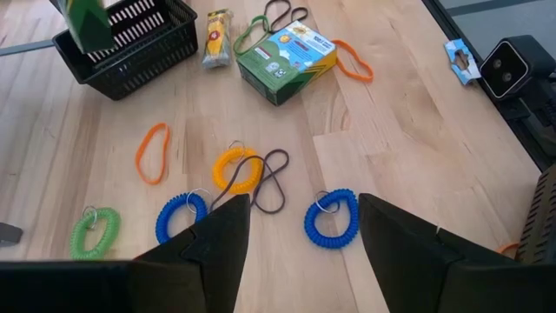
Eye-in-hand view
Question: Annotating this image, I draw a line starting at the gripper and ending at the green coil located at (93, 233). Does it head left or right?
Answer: Left.

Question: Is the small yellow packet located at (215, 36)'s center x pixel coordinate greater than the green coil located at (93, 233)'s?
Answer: Yes.

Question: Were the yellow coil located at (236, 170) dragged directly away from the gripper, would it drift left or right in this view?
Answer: Left.

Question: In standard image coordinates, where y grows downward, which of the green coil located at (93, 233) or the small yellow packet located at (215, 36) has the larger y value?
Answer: The green coil.

